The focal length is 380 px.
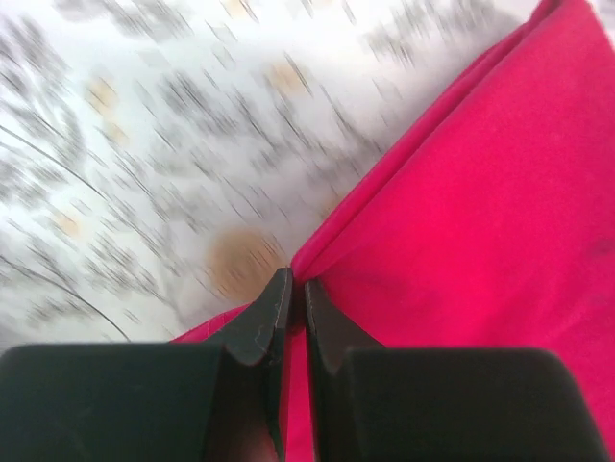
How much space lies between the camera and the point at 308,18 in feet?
0.532

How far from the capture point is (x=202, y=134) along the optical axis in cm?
17.6

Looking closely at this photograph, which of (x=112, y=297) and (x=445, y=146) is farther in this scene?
(x=112, y=297)

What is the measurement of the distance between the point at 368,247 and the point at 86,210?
0.470ft

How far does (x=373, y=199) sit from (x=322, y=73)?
0.212 ft

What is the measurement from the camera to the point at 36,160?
186mm

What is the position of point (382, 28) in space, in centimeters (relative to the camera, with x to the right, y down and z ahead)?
(3.6, -8.8, 16.0)

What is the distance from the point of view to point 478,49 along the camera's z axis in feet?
0.520

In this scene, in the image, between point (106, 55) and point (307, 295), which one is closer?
point (307, 295)

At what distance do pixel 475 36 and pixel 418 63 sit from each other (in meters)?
0.025

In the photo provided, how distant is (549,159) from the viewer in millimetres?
143

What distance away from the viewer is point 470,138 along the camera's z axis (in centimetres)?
14.3

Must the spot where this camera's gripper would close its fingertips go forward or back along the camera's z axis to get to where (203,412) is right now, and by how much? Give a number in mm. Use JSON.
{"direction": "back", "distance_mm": 112}

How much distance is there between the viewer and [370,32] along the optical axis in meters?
0.161

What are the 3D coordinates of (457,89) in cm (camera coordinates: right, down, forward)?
(6.3, -5.8, 14.8)

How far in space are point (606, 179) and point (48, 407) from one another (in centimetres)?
18.7

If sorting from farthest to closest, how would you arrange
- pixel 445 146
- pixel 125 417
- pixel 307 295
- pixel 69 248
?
1. pixel 69 248
2. pixel 445 146
3. pixel 307 295
4. pixel 125 417

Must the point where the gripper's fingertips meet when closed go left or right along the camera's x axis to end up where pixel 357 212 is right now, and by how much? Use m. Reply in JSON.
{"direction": "right", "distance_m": 0.023}

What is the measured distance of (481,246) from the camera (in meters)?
0.148

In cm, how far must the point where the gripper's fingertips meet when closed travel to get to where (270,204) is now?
4.6

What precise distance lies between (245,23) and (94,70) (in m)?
0.075

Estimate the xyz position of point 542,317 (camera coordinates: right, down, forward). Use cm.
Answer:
(10.5, 3.6, 16.1)

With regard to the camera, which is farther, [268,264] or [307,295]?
[268,264]

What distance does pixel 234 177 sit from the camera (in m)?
0.179

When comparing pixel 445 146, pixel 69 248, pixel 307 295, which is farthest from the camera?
pixel 69 248

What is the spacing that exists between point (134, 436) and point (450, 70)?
0.577 ft

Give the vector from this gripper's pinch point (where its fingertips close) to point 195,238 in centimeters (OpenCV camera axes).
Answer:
(-5.0, -1.6, 3.7)
